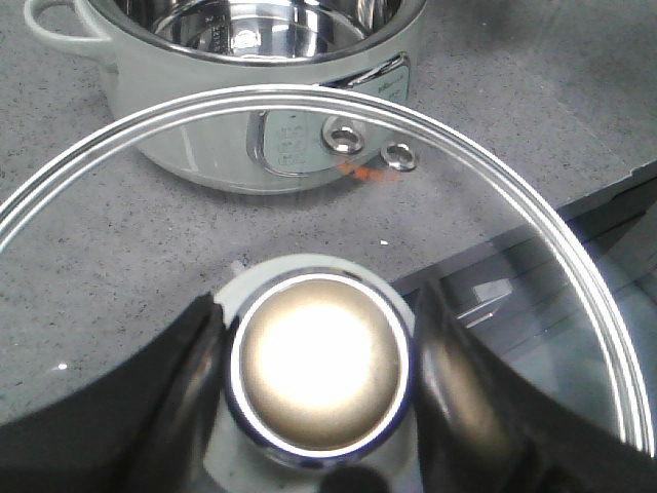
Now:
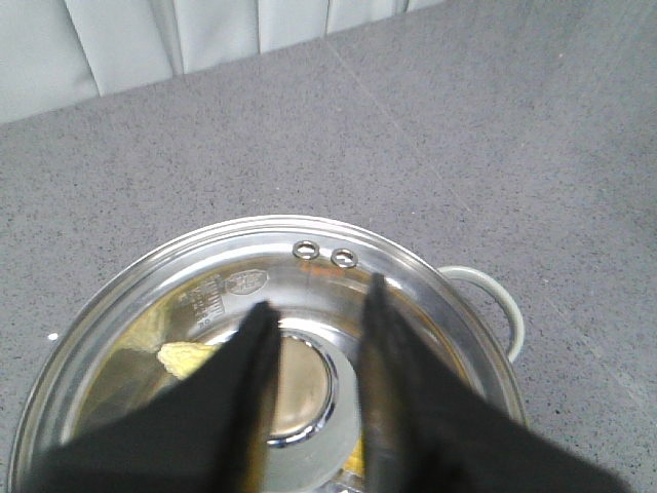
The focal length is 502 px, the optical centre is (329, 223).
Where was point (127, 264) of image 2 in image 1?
out of view
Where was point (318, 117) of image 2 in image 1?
out of view
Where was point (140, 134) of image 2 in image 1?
out of view
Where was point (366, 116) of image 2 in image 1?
out of view
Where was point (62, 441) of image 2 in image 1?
out of view
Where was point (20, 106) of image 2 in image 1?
out of view
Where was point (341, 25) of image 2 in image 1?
out of view
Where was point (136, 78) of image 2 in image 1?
out of view
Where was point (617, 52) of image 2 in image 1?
out of view
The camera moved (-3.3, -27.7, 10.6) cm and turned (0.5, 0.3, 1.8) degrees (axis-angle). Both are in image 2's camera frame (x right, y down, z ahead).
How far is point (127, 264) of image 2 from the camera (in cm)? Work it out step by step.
In image 1: out of view, so can't triangulate
Depth by eye ≈ 44.2 cm
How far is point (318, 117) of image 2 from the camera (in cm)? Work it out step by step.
In image 1: out of view, so can't triangulate
Depth by eye ≈ 56.7 cm
